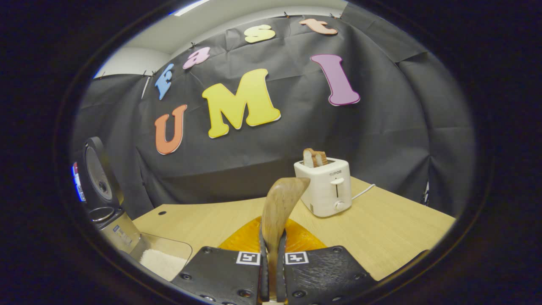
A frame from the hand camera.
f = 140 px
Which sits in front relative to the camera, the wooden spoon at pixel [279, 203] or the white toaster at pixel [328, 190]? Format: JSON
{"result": "wooden spoon"}
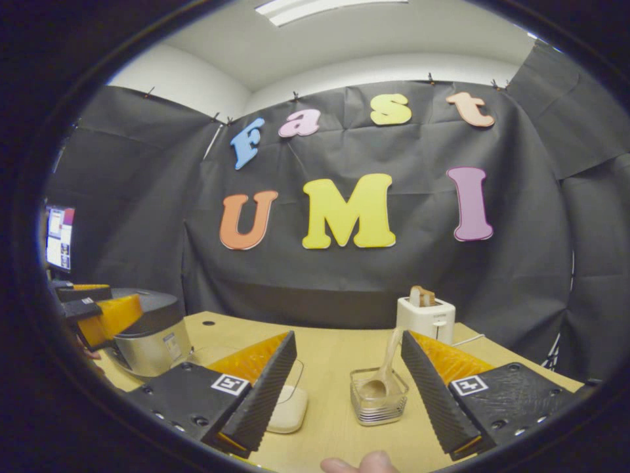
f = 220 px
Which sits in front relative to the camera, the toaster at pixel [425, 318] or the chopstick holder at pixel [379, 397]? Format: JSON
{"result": "chopstick holder"}
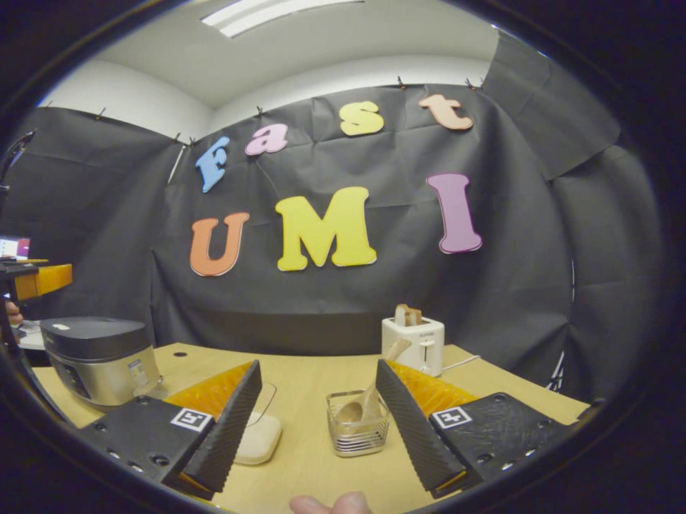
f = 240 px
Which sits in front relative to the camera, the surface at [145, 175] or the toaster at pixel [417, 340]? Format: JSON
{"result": "toaster at pixel [417, 340]"}
